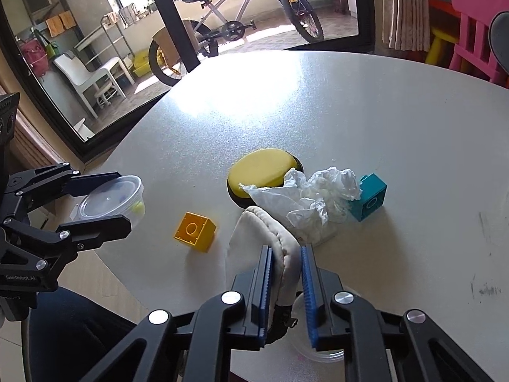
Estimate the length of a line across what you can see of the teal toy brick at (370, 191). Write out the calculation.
Physical size ~ 4.2 cm
Edge pixels: (357, 219), (378, 177)
Size in the image = sqrt((378 - 357)**2 + (219 - 177)**2) = 47 px
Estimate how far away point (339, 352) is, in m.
0.15
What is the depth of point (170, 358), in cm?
5.5
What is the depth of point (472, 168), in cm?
21.3
